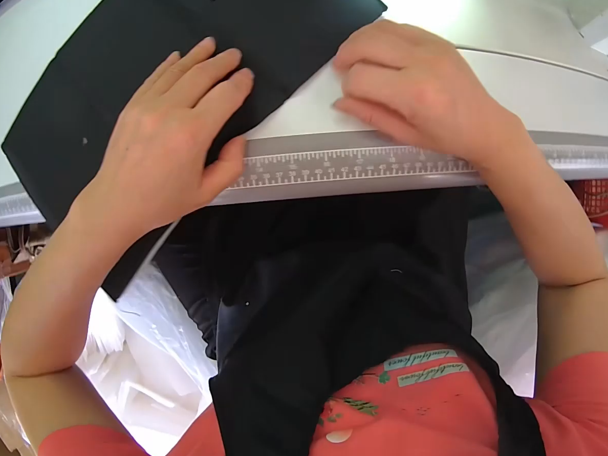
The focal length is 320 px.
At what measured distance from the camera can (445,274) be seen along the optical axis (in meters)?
0.41

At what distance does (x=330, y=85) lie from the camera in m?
0.22

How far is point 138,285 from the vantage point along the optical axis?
1.636ft

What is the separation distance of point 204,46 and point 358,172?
0.16 metres

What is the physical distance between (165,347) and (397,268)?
0.41 metres

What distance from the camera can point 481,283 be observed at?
537 mm

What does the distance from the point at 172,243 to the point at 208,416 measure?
1.237 ft

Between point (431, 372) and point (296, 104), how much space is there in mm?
235

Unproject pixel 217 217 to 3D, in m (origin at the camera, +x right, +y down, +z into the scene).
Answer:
(-0.135, -0.016, 0.477)

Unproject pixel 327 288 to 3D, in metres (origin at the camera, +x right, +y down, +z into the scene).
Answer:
(0.024, 0.063, 0.322)

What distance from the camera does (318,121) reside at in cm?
21.8

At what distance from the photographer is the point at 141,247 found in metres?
0.23

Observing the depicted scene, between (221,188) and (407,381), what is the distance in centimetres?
20.4

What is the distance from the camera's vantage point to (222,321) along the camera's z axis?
17.21 inches

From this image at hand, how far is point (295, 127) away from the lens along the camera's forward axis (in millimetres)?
220

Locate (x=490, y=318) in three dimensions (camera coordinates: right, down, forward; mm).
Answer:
(320, 162, 458)

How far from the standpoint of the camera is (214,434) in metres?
0.19
